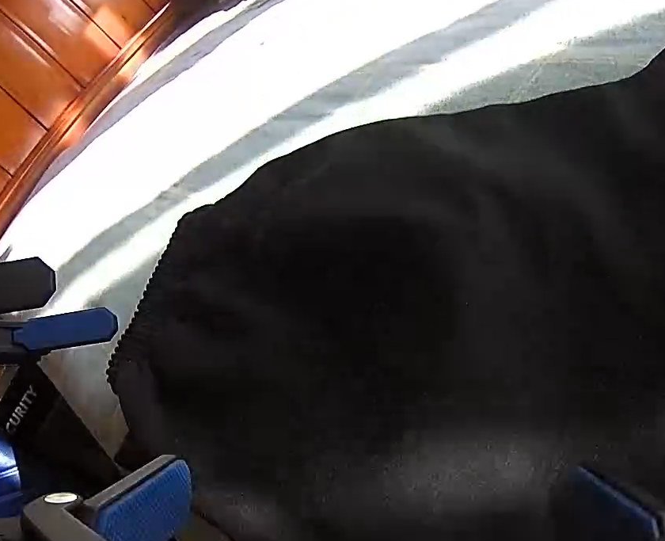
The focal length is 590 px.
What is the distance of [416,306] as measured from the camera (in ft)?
0.694

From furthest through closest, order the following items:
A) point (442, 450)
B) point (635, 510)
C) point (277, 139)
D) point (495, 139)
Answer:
1. point (277, 139)
2. point (495, 139)
3. point (442, 450)
4. point (635, 510)

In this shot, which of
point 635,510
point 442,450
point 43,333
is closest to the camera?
point 635,510

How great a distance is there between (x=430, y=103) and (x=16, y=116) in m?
1.084

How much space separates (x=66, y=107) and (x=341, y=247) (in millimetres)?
1160

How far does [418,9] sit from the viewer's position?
0.494 m

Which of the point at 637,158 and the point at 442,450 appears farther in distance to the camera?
the point at 637,158

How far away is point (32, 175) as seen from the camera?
1148 mm

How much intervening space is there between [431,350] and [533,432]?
0.048 m

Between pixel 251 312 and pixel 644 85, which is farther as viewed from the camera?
pixel 251 312

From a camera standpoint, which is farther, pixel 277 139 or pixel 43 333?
pixel 277 139

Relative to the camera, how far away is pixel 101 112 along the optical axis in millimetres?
1225

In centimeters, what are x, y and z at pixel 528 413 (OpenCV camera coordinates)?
(6.0, 4.3, 16.9)

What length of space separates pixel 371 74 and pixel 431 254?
11.02 inches

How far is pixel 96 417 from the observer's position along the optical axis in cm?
38.8

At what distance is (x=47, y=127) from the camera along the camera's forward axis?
1162 millimetres

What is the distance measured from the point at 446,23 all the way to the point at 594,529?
426mm

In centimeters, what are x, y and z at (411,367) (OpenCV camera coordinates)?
(2.7, 3.3, 20.1)

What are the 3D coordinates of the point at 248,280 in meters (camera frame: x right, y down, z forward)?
(-0.042, 0.005, 0.294)

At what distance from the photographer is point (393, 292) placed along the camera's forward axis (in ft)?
0.727

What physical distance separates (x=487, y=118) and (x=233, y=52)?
581mm

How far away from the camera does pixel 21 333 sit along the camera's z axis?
29.3cm

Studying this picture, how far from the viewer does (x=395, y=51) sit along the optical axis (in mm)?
459
